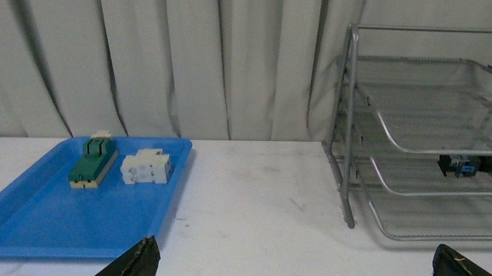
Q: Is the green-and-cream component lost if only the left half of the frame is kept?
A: No
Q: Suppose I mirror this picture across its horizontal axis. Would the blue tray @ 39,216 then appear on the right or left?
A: Left
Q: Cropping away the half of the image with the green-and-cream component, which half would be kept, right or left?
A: Right
